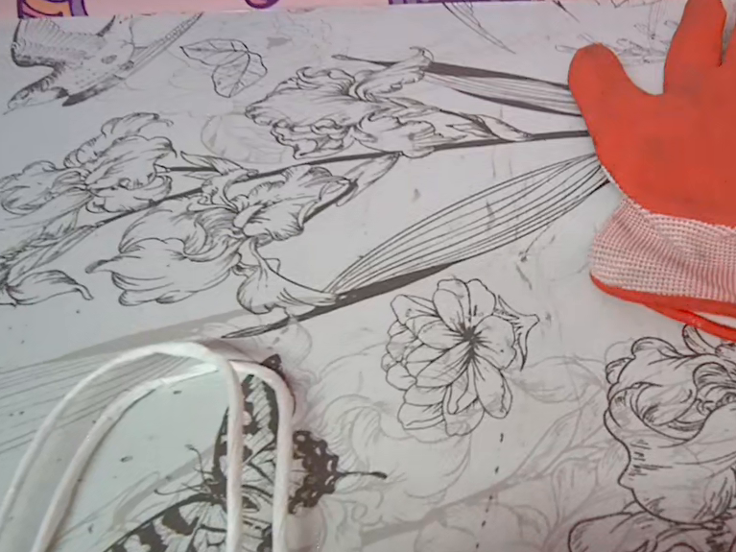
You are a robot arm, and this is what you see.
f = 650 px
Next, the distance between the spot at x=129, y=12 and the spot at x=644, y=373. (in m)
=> Approximately 0.418 meters.
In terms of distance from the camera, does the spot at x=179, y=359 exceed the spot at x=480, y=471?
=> yes
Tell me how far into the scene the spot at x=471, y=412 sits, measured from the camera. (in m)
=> Around 0.211 meters.
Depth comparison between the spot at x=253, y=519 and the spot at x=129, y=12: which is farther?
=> The spot at x=129, y=12 is deeper.
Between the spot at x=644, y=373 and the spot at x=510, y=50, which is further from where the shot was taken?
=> the spot at x=510, y=50
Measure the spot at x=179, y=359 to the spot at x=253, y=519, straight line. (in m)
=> Around 0.072 meters, point to point.
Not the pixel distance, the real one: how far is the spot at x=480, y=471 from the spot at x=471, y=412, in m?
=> That's roughly 0.021 meters.
